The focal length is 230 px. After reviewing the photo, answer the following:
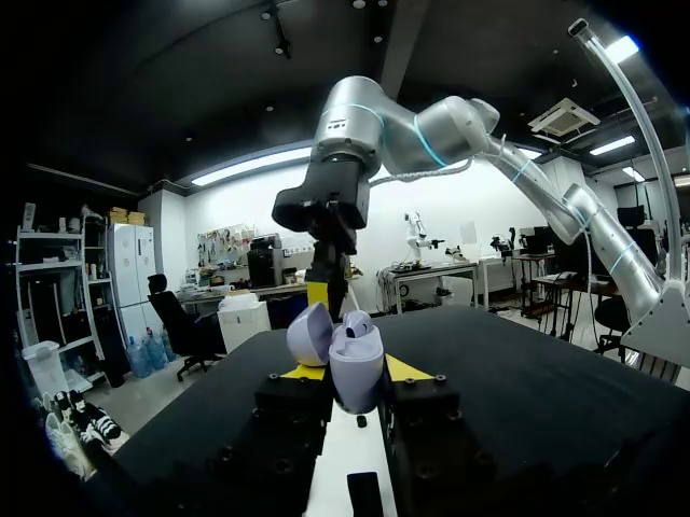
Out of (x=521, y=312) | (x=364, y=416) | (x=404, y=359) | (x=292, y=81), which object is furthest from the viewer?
(x=521, y=312)

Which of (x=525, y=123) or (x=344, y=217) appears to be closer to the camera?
(x=344, y=217)

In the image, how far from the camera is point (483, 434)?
0.163 m

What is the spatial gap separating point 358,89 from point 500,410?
471 millimetres

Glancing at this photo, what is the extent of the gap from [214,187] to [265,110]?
1.585 m

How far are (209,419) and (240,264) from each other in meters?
3.214

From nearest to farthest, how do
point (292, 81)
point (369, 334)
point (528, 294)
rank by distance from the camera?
1. point (369, 334)
2. point (292, 81)
3. point (528, 294)

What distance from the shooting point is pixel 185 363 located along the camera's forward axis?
1.857 metres

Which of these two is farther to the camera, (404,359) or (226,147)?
(226,147)

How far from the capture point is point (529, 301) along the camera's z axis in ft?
7.773

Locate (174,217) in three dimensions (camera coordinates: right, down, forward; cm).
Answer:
(-307.9, -89.7, 273.5)

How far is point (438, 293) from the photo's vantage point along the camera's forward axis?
3036 millimetres

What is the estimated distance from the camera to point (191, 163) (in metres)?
2.535

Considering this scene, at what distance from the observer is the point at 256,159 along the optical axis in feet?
8.329

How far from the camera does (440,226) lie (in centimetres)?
308.8

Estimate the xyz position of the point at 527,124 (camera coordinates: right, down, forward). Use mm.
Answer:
(2890, -2550, 2504)

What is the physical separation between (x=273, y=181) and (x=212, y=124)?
140.2cm

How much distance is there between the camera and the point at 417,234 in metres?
2.698

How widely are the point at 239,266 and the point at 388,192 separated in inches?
95.09

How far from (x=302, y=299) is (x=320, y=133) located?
2.644 meters

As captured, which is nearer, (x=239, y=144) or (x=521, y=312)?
(x=521, y=312)

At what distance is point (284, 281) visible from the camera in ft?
9.112

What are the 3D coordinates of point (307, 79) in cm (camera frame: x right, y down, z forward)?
(-65.1, -236.1, 199.0)
